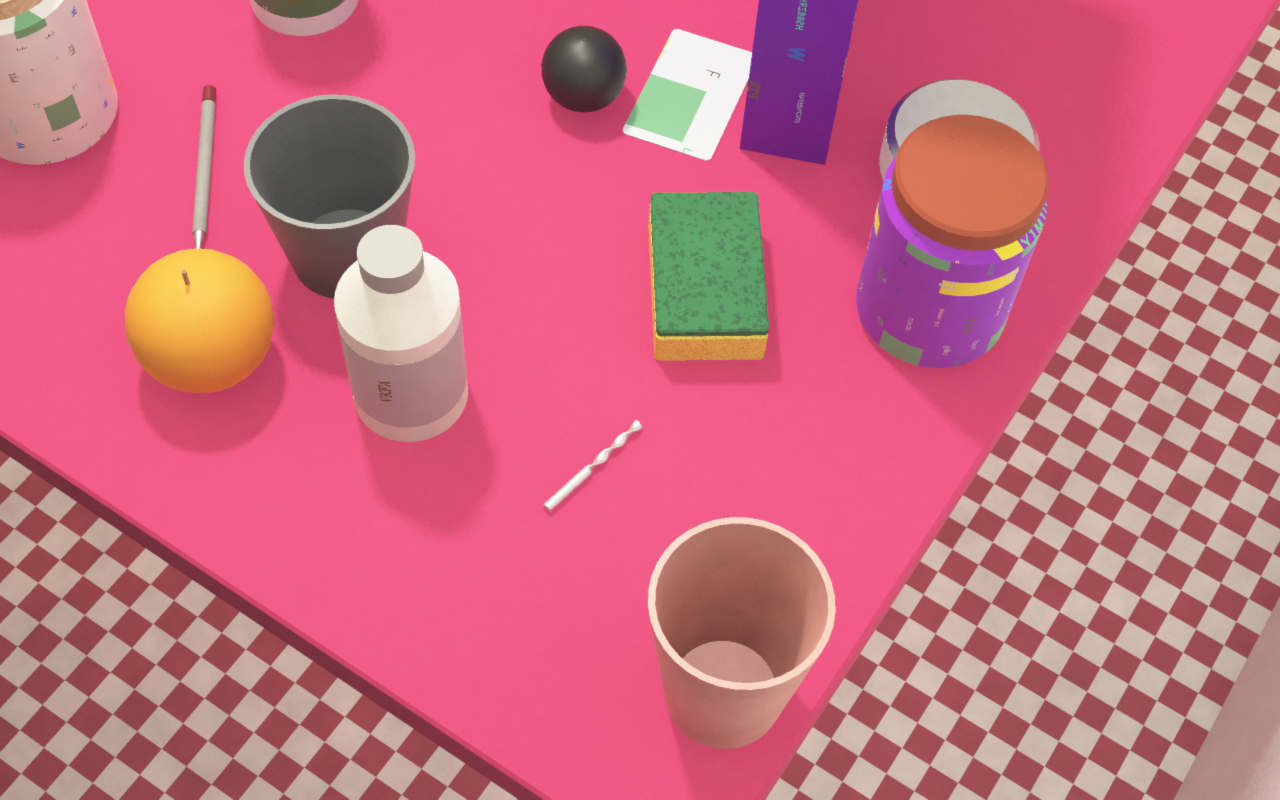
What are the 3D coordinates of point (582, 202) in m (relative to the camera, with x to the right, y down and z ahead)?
(-0.032, -0.110, 0.992)

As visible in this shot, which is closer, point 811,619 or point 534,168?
point 811,619

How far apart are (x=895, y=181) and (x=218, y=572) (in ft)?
1.25

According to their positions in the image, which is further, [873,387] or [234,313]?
[873,387]

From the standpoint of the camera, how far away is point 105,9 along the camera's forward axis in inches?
41.43

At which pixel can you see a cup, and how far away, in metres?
(329, 181), 0.961 metres

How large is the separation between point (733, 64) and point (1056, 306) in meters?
0.24

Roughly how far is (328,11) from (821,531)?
42.5cm

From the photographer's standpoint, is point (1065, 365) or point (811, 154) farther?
point (1065, 365)

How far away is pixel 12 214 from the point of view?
3.198 ft

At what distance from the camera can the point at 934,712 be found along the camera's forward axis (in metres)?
1.68

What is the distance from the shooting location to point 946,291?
87.7cm

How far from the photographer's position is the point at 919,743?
1.67m

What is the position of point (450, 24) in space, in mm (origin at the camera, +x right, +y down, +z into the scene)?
(-112, -223, 1055)

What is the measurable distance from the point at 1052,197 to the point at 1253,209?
109.9 centimetres

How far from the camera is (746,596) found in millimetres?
822

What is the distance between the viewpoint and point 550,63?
3.259 feet

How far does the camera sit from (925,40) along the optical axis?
1.06 meters
